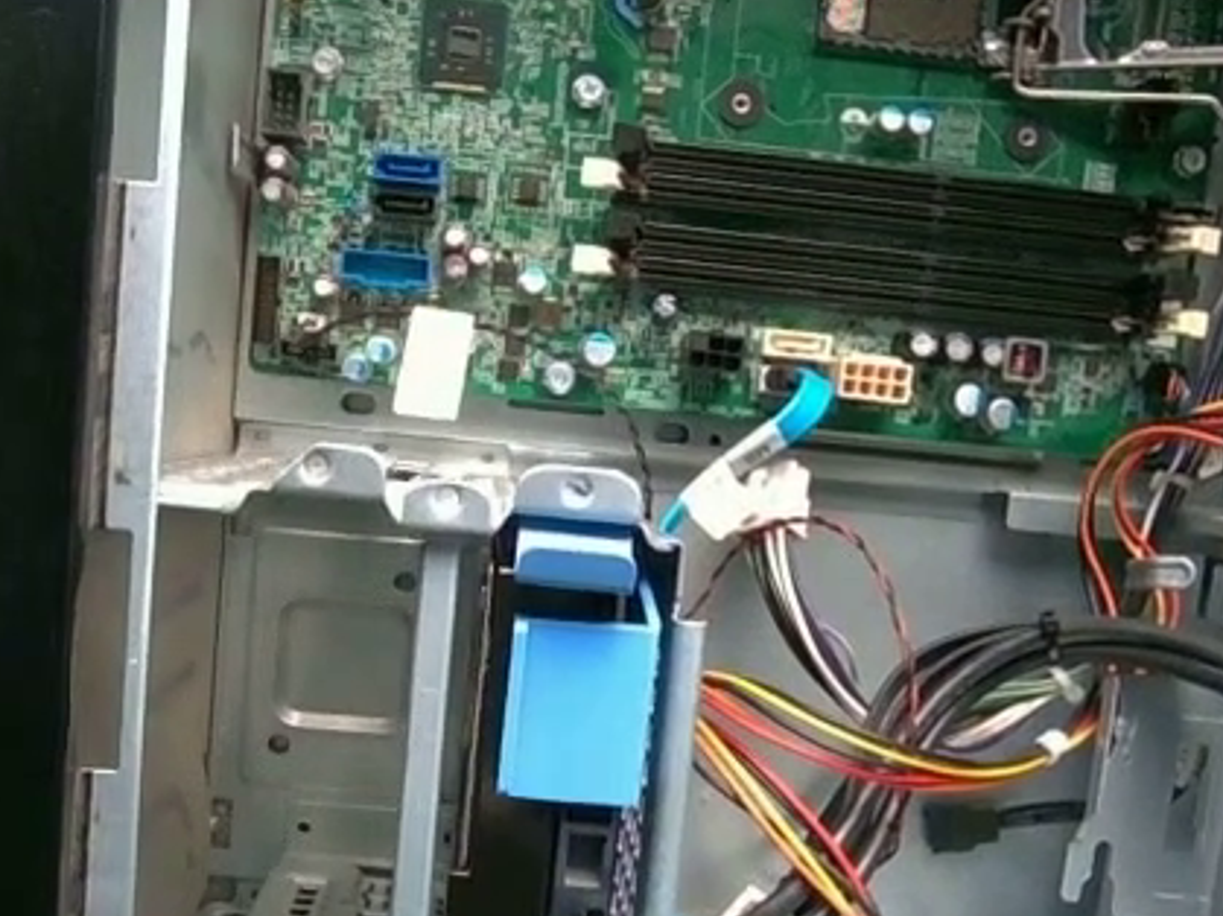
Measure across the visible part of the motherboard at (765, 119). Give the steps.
True size: about 24.1 cm
Endpoints: (267, 96), (1215, 141)
Apparent size = sqrt((1215 - 267)^2 + (141 - 96)^2) = 949 px
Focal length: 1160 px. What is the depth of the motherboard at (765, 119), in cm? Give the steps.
Distance from the camera = focal length * true size / apparent size = 1160 * 24.1 / 949 = 29.5 cm
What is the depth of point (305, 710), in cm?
31.8
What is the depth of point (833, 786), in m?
0.285
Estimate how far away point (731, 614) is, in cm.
31.6
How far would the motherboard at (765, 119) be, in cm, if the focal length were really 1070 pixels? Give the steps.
Distance from the camera = focal length * true size / apparent size = 1070 * 24.1 / 949 = 27.2 cm
